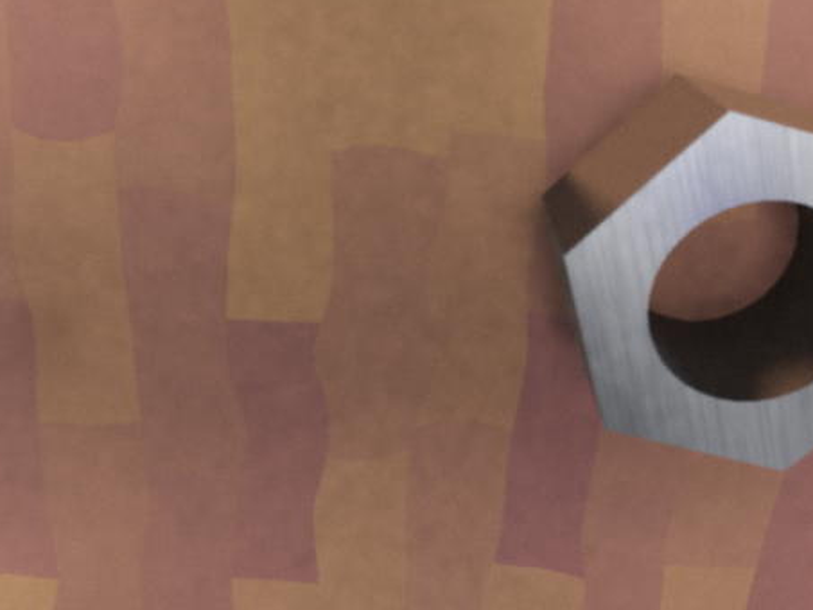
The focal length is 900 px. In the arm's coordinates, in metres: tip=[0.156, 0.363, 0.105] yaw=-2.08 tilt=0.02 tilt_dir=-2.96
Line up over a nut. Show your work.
Nut: pixel (794, 334)
Spot straight below the gripper: (431, 285)
Offset right in the image ≈ 0.044 m
Offset up in the image ≈ -0.002 m
Image right, in the arm's axes = (cos(yaw), sin(yaw)) = (cos(-2.08), sin(-2.08)) = (-0.487, -0.873)
Image up, in the arm's axes = (-sin(yaw), cos(yaw)) = (0.873, -0.487)
Move = offset right × image right + offset up × image up = 0.044 × (-0.487, -0.873) + (-0.002) × (0.873, -0.487) = (-0.023, -0.037) m
New position = tip + move = (0.156, 0.363) + (-0.023, -0.037) = (0.133, 0.326) m
Distance to move = √((-0.023)² + (-0.037)²) = 0.044 m
Lined up already (within 0.02 m)? 0.044 ≥ 0.02, so no
